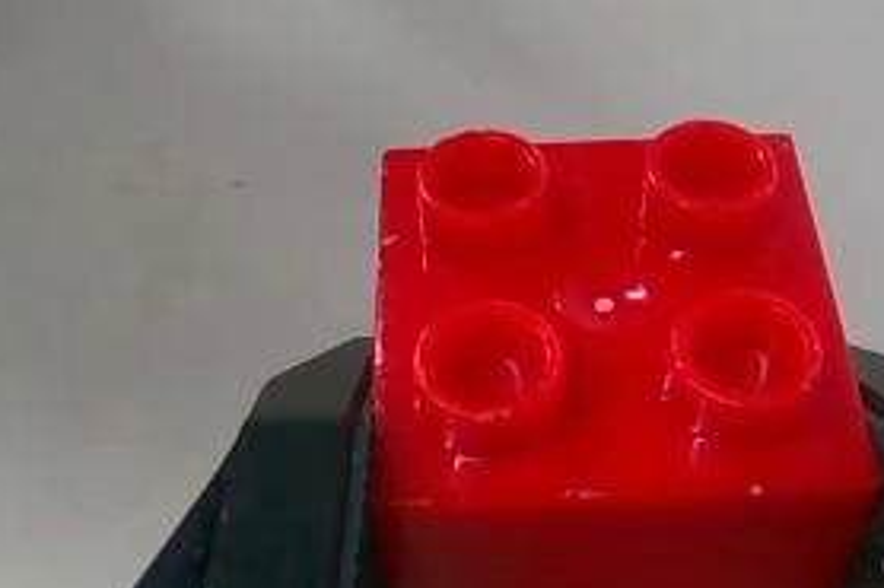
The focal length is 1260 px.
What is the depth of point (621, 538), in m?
0.076
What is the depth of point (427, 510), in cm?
7.4
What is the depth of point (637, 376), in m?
0.078
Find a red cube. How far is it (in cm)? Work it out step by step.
Position in the image: (628, 468)
Edge pixels: (377, 438), (863, 416)
Span in pixels = sqrt((863 - 377)^2 + (438 - 416)^2) = 486 px
True span: about 2.9 cm
Distance = focal length * true span / span in pixels = 1260 * 2.9 / 486 = 7.5 cm
